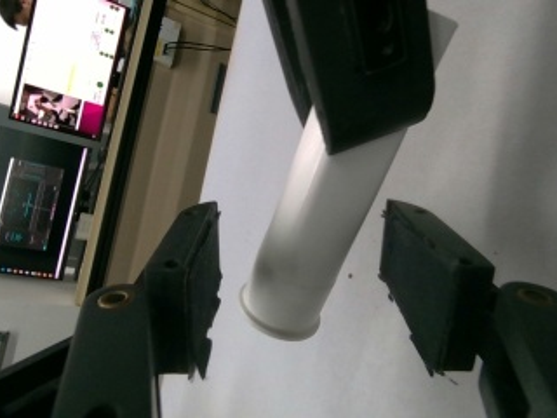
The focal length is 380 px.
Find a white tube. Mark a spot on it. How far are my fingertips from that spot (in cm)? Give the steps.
Where the fingertips would meet: pixel (295, 234), depth ≈ 11.4 cm
White tube: pixel (333, 187), depth ≈ 9.3 cm
Ahead = object depth − fingertip depth = 9.3 − 11.4 = -2.1 cm
Right of the fingertips ≈ 0.8 cm
Down from the fingertips ≈ -1.3 cm
Straight-line distance = √(ahead² + right² + down²) = √((-2.1)² + 0.8² + (-1.3)²) = 2.6 cm
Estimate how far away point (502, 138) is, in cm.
11.9
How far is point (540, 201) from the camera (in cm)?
10.5
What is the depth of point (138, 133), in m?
1.414
